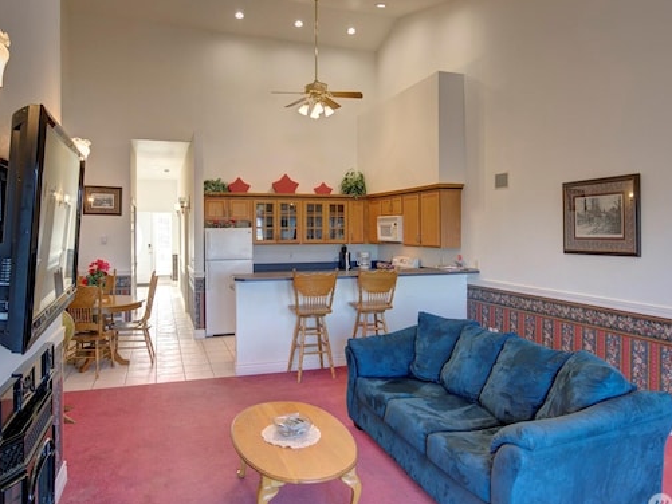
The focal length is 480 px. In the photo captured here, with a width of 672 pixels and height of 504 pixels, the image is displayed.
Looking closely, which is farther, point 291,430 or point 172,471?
point 172,471

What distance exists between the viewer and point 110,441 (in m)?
3.66

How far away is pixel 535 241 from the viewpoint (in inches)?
195

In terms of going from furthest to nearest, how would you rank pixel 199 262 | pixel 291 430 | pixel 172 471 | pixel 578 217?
pixel 199 262
pixel 578 217
pixel 172 471
pixel 291 430

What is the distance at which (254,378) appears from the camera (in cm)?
515

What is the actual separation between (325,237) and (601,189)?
4.67 meters

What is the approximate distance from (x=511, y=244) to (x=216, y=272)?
4139mm

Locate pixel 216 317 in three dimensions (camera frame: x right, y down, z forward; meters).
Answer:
(-1.78, 0.97, 7.24)

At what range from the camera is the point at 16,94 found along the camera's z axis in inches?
84.1

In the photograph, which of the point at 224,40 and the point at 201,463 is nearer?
the point at 201,463

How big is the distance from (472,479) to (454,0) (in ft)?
19.0

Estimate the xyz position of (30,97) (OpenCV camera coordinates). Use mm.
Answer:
(-1473, -748, 2323)

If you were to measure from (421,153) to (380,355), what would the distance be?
3365mm

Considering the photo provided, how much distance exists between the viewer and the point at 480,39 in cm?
564

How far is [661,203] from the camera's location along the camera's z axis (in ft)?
12.2

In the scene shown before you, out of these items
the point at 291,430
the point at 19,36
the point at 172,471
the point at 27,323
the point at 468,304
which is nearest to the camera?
the point at 27,323

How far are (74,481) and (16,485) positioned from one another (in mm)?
1482

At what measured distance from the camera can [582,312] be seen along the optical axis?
175 inches

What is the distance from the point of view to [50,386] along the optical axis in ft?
8.12

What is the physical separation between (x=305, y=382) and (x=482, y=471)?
115 inches

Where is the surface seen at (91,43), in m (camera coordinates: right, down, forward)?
(-3.58, -3.06, 7.04)

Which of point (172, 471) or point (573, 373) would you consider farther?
point (172, 471)

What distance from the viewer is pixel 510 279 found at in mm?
5317
